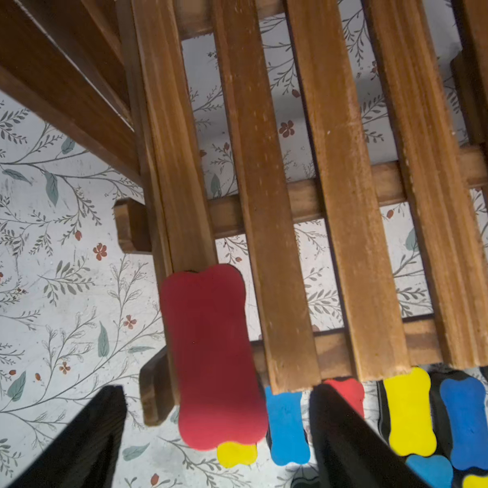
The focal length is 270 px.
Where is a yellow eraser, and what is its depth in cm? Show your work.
Position in the image: (412, 438)
Endpoints: (389, 414), (430, 411)
Size in the image = sqrt((430 - 389)**2 + (414 - 411)**2) = 41 px
Actual size ~ 3.5 cm
Depth = focal length * actual size / size in the image = 270 * 3.5 / 41 = 23.0 cm
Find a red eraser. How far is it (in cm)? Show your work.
Position in the image: (222, 414)
Endpoints: (174, 363), (251, 352)
Size in the image = sqrt((251 - 174)**2 + (363 - 352)**2) = 78 px
Actual size ~ 3.2 cm
Depth = focal length * actual size / size in the image = 270 * 3.2 / 78 = 11.1 cm
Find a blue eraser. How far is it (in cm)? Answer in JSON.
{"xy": [290, 449], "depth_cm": 24.9}
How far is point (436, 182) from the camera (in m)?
0.126
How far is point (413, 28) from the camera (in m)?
0.131
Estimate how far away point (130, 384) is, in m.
0.288
